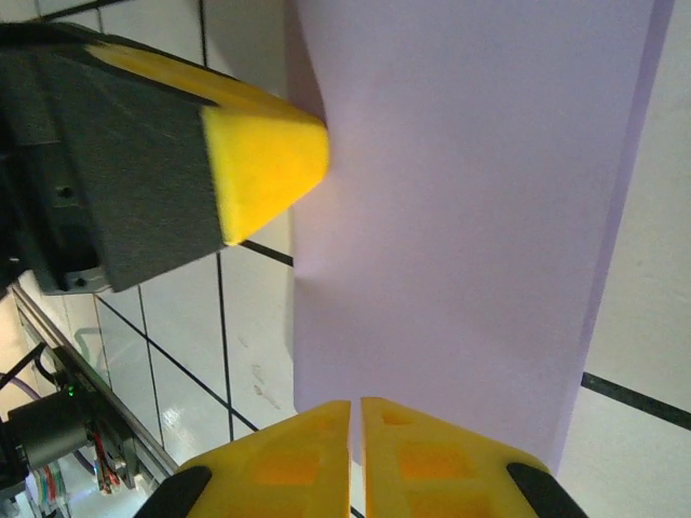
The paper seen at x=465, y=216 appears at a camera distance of 4 inches.
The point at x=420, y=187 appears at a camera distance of 5 inches.
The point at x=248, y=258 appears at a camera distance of 7 inches.
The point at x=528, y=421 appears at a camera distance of 4 inches.
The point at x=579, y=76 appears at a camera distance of 3 inches.
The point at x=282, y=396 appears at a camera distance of 8 inches.
